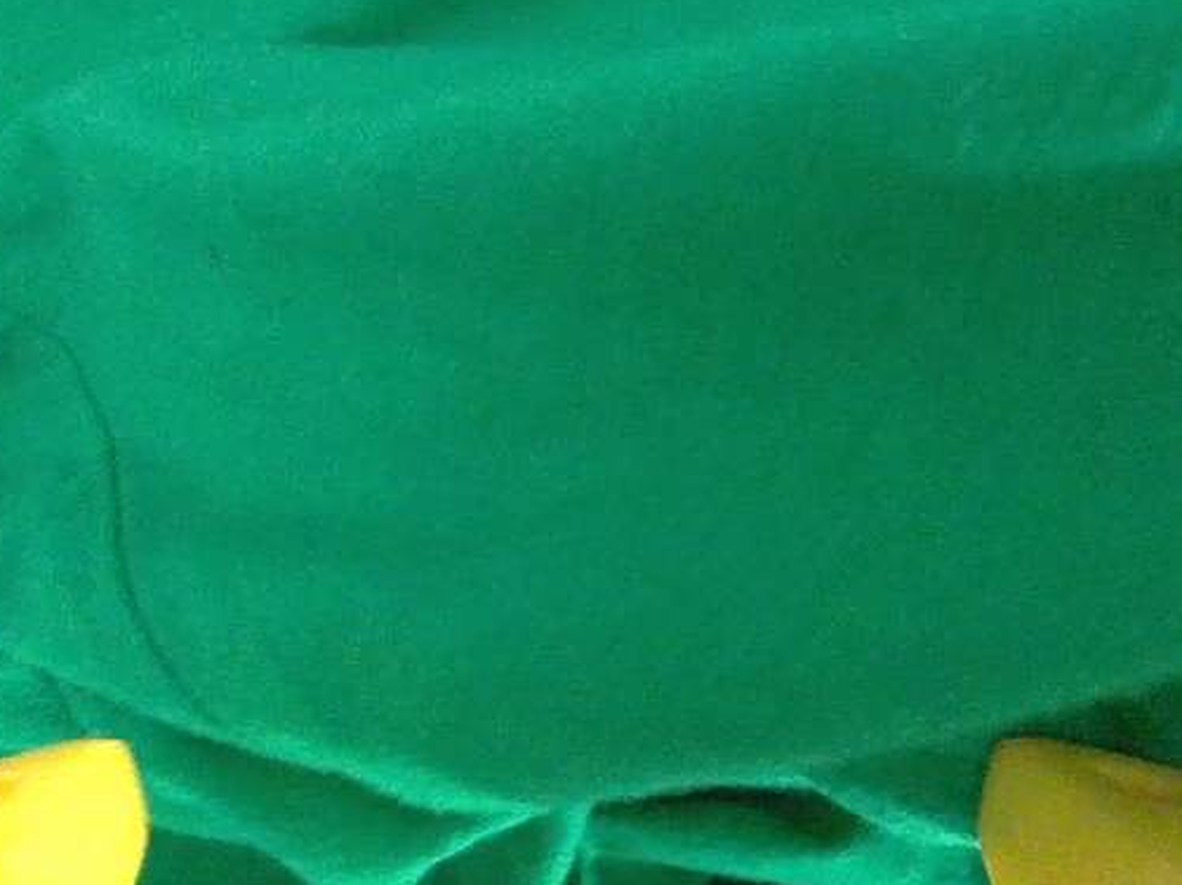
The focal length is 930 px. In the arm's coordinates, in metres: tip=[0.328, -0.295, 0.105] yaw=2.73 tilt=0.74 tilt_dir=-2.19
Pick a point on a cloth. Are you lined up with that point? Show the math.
Cloth: pixel (559, 377)
Where the gripper would land if lowered vertically: (561, 790)
Offset right in the picture ≈ 0.001 m
Offset up in the picture ≈ 0.044 m
Picture right, in the arm's axes = (cos(yaw), sin(yaw)) = (cos(2.73), sin(2.73)) = (-0.916, 0.400)
Picture up, in the arm's axes = (-sin(yaw), cos(yaw)) = (-0.400, -0.916)
Move = offset right * picture right + offset up * picture up = 0.001 * (-0.916, 0.400) + 0.044 * (-0.400, -0.916) = (-0.019, -0.040) m
Goal = tip + move = (0.328, -0.295) + (-0.019, -0.040) = (0.309, -0.335) m
Distance to move = sqrt((-0.019)^2 + (-0.040)^2) = 0.044 m
Lined up (within 0.02 m)? 0.044 >= 0.02, so no
